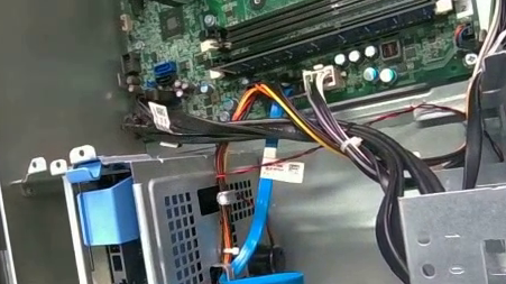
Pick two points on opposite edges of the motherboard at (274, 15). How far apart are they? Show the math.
Physical span ≈ 25.1 cm
Edge pixels: (121, 15), (475, 15)
Apparent span = 475 − 121 = 354 px
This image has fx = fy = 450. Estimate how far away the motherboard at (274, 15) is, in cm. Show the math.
Depth = focal length × physical span ÷ apparent span = 450 × 25.1 ÷ 354 = 31.9 cm
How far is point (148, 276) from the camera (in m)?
0.213
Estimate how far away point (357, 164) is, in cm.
22.5
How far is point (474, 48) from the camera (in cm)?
23.7
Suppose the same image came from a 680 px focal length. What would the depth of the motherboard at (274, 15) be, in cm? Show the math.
Depth = focal length × physical span ÷ apparent span = 680 × 25.1 ÷ 354 = 48.2 cm
